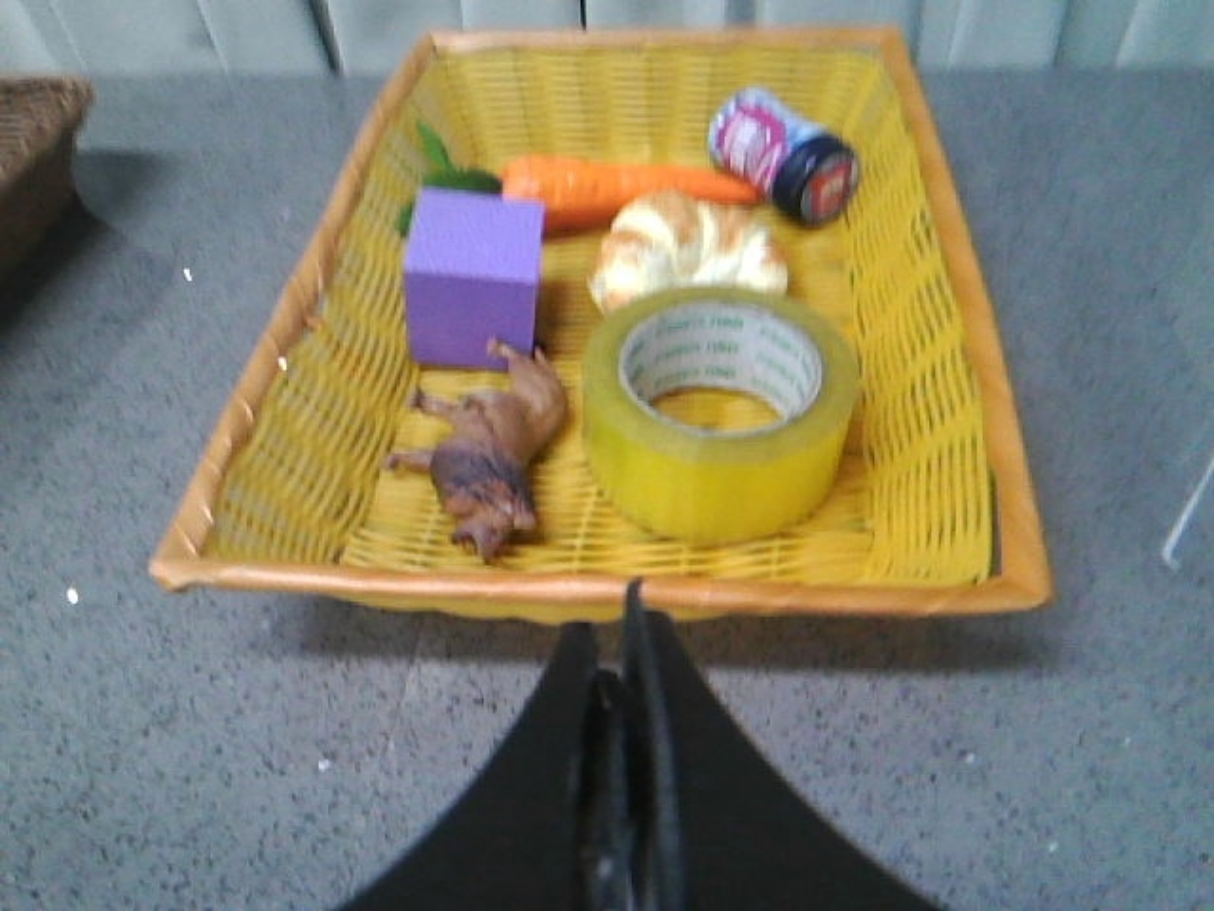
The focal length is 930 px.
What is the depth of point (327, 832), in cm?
31.2
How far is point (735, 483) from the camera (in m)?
0.35
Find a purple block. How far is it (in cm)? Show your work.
Location: (473, 274)
Endpoints: (464, 367), (478, 193)
Size in pixels = √((478 − 464)² + (367 − 193)²) = 175 px
Real size ≈ 8.3 cm
Distance = focal length × real size / size in pixels = 930 × 8.3 / 175 = 44.1 cm
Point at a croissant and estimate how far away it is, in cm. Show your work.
Location: (687, 247)
Endpoints: (599, 256), (772, 239)
Size in pixels = √((772 − 599)² + (256 − 239)²) = 174 px
Real size ≈ 8.8 cm
Distance = focal length × real size / size in pixels = 930 × 8.8 / 174 = 47.0 cm
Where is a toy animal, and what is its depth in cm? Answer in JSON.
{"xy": [492, 458], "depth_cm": 37.0}
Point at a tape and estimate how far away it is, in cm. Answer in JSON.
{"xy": [717, 414], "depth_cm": 42.9}
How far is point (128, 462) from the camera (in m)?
0.43
